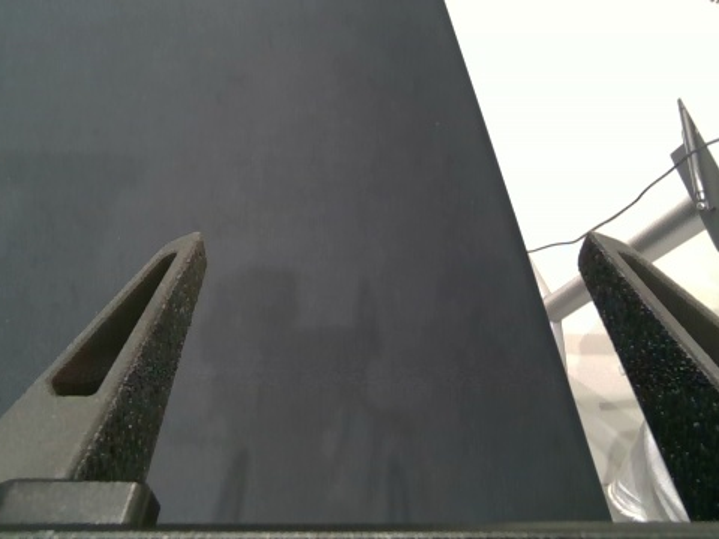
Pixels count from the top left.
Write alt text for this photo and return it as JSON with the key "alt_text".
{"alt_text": "Two dark gripper fingers over an empty dark surface, with a thin cable and metal tubing at the right"}
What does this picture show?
It shows a bare, dark flat surface seen between two dark gripper fingers, with a bright white area, a thin cable and some metal parts off to the right.
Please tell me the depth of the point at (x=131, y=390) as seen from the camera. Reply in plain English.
The camera is separated from the point at (x=131, y=390) by 3.2 inches.
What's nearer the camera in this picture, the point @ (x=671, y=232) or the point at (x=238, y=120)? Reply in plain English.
When the point @ (x=671, y=232) and the point at (x=238, y=120) are compared by distance to the camera, the closer is the point at (x=238, y=120).
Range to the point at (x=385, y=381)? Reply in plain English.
In this image, the depth of the point at (x=385, y=381) is roughly 14.5 inches.
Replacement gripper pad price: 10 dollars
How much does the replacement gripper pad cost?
The replacement gripper pad costs 10 dollars.
